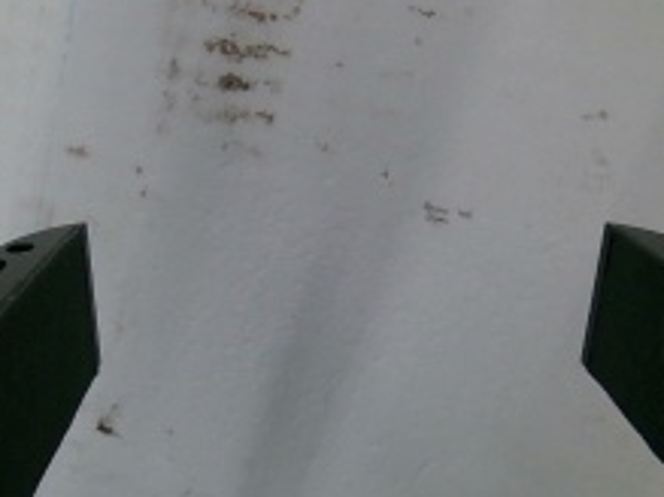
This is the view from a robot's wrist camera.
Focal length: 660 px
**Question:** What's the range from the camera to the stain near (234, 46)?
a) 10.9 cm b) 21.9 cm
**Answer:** b)

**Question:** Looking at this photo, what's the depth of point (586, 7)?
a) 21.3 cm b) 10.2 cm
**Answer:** a)

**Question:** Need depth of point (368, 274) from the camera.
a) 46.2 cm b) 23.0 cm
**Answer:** b)

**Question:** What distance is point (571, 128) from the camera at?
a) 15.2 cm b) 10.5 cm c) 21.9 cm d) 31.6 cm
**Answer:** c)

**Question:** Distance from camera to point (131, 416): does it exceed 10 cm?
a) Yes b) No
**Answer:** a)

